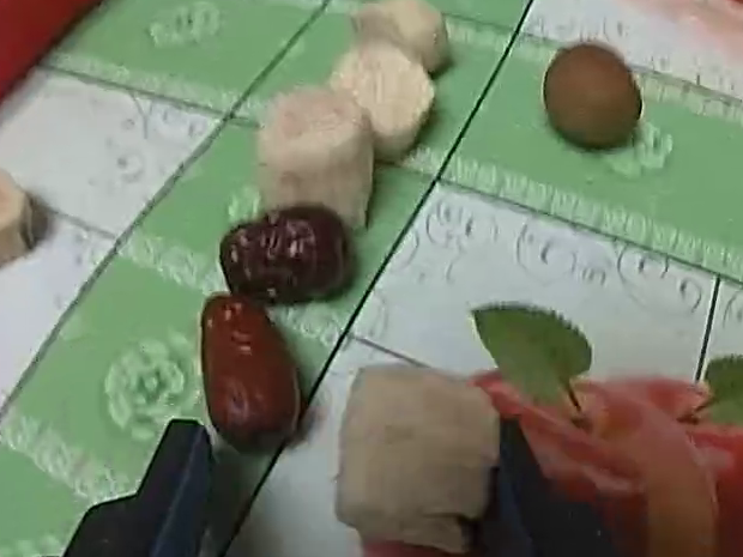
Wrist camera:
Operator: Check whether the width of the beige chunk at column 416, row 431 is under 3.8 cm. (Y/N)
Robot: Y
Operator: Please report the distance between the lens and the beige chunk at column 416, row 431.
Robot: 10.7 cm
